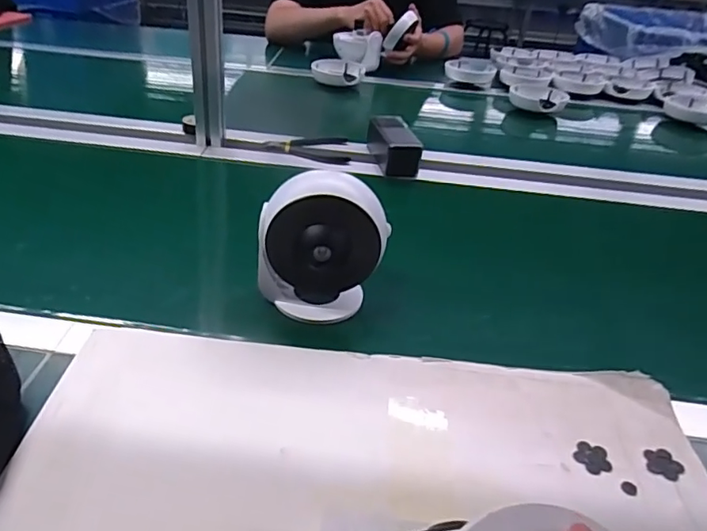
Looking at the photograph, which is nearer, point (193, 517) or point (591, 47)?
point (193, 517)

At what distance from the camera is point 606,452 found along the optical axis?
1.378 ft

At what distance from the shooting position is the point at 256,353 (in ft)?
1.476

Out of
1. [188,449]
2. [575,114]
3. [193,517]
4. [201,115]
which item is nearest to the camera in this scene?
[193,517]

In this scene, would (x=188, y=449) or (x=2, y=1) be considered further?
(x=2, y=1)

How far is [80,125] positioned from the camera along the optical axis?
81.4 cm

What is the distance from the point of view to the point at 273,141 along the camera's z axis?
33.77 inches

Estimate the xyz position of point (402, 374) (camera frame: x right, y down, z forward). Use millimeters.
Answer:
(41, 92, 457)

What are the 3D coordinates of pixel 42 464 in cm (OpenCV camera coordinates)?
(-21.1, 13.5, 34.5)

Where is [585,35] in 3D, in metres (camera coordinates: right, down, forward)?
(0.784, -0.783, 1.884)

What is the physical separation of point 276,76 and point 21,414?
983 mm

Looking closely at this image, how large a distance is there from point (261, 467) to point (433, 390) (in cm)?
15.6

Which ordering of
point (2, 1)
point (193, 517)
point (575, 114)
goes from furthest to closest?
point (2, 1) → point (575, 114) → point (193, 517)

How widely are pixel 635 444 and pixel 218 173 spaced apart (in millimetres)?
722

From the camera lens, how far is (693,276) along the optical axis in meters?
1.625

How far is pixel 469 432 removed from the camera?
416 mm

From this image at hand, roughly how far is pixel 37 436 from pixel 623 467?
42.8 centimetres

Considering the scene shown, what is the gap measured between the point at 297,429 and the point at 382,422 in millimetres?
67

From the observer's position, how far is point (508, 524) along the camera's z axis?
0.195 m

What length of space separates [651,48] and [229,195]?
4.330 feet

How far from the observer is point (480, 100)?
1.296 metres

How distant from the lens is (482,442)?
41.1cm

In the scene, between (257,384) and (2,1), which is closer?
(257,384)
